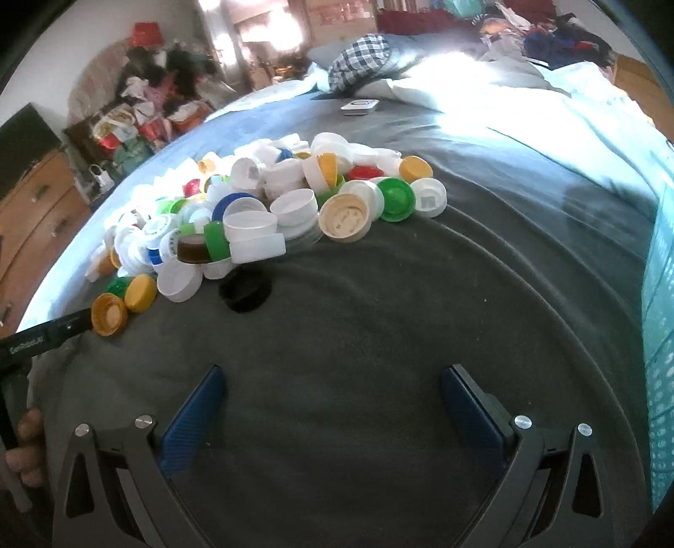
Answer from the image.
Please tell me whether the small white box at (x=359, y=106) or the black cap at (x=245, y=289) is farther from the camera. The small white box.
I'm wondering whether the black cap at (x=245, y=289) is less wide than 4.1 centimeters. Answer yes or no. Yes.
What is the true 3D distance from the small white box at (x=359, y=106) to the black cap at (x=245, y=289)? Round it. Roughly 45 centimeters.
